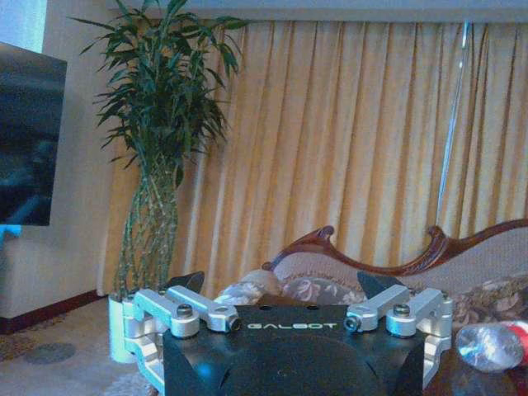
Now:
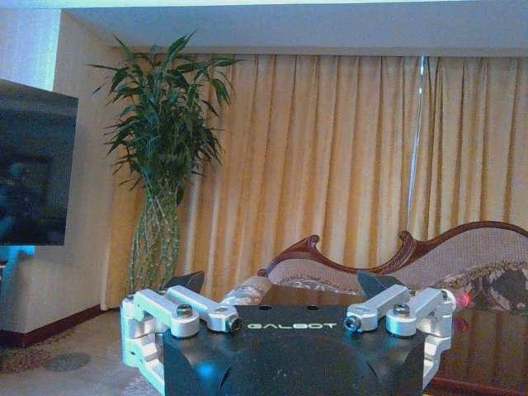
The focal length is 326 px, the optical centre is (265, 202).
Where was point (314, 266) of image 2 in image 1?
[327, 263]
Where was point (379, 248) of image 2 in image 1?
[402, 245]
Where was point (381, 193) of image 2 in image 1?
[408, 182]
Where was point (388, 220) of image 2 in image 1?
[415, 213]
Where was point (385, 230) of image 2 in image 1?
[410, 224]
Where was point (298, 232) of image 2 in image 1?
[311, 222]
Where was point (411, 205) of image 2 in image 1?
[442, 196]
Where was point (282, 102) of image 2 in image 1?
[299, 75]
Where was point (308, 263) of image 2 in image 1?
[320, 259]
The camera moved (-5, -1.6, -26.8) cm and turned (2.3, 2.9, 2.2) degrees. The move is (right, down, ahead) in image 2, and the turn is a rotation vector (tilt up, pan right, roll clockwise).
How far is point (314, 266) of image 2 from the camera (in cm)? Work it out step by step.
Match in image 1: (327, 263)
Lens distortion: small
Without the rotation = (327, 263) rotated by (-2.3, -2.9, -2.2) degrees = (313, 274)
Disparity in y = 274 − 266 = 8 px, too small to triangulate
Depth ≈ 203.6 cm
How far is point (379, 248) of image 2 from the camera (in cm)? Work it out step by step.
Match in image 1: (402, 245)
Lens distortion: small
Without the rotation = (402, 245) rotated by (-2.3, -2.9, -2.2) degrees = (385, 252)
Disparity in x = 385 − 379 = 6 px, too small to triangulate
Depth ≈ 252.8 cm
